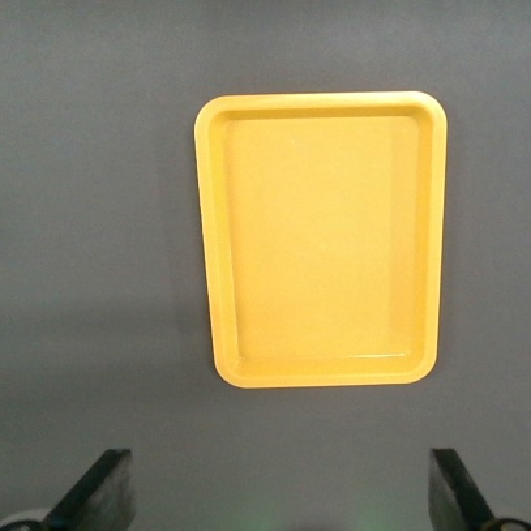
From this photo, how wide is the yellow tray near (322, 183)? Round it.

10 inches

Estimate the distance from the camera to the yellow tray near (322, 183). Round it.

22 inches

